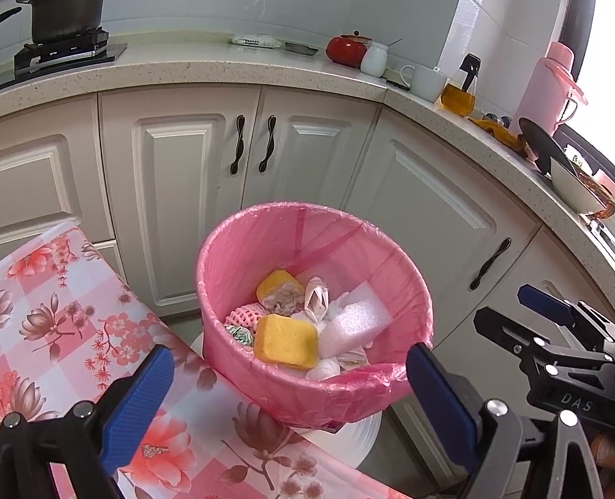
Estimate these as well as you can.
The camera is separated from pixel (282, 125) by 573 millimetres.
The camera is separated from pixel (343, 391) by 193 millimetres.
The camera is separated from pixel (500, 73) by 753 millimetres.
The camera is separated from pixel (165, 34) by 692 millimetres.
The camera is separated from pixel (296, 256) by 406 millimetres.
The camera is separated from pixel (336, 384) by 195 millimetres.
